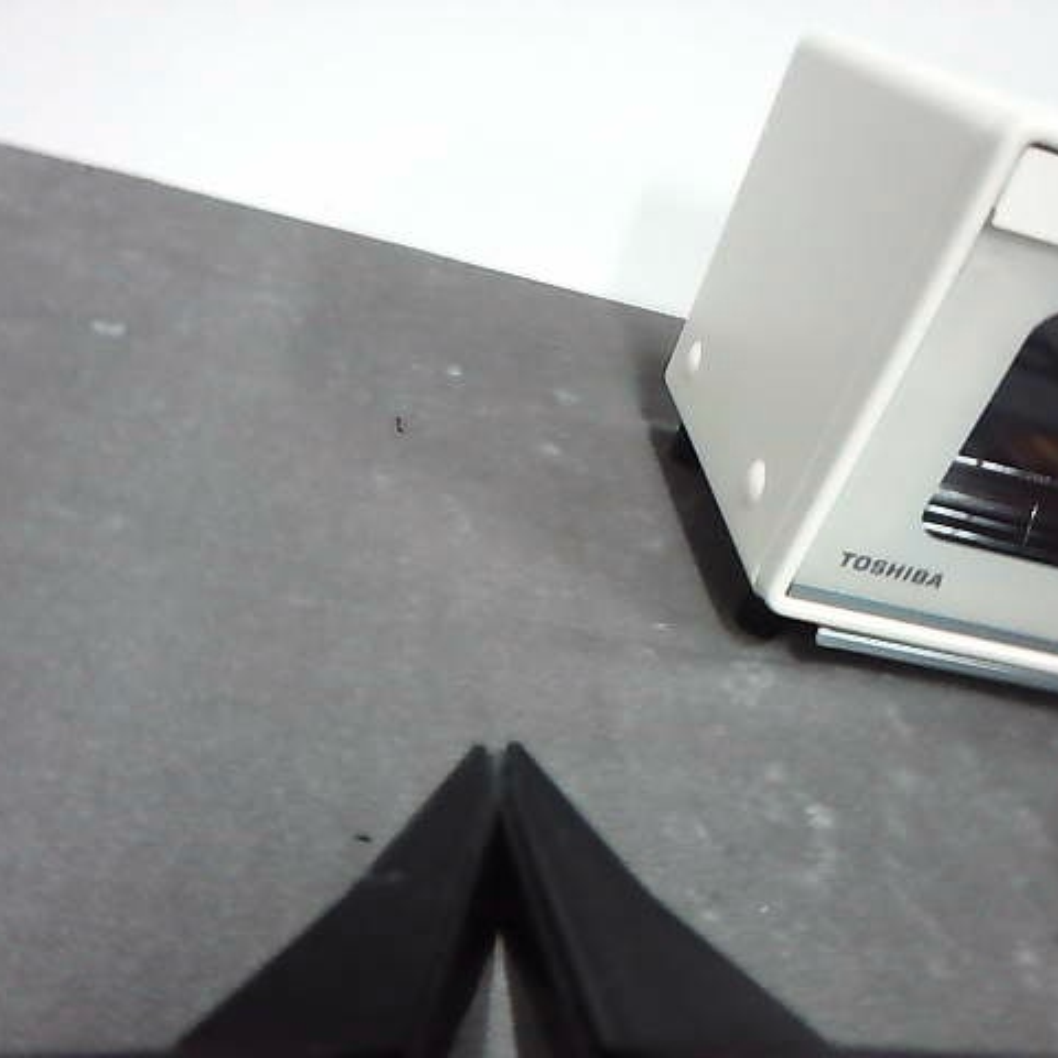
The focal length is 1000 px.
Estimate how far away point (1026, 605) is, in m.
0.386
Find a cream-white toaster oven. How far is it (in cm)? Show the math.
Position in the image: (926, 375)
Edges: (904, 657), (1014, 101)
Span in the image = sqrt((1014 - 904)^2 + (657 - 101)^2) = 567 px
Real span ≈ 20.2 cm
Distance = focal length * real span / span in the image = 1000 * 20.2 / 567 = 35.6 cm
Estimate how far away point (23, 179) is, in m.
0.621
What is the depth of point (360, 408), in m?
0.487
